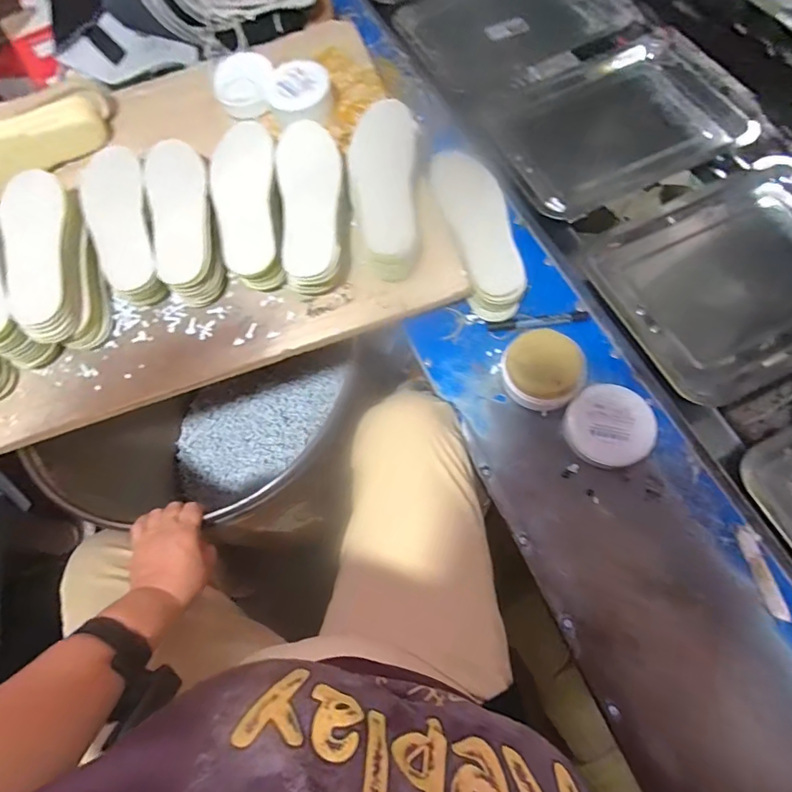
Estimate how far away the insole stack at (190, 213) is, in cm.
64.7
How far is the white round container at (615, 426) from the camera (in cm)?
56.5
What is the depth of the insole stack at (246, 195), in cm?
63.2
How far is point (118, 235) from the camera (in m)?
0.623
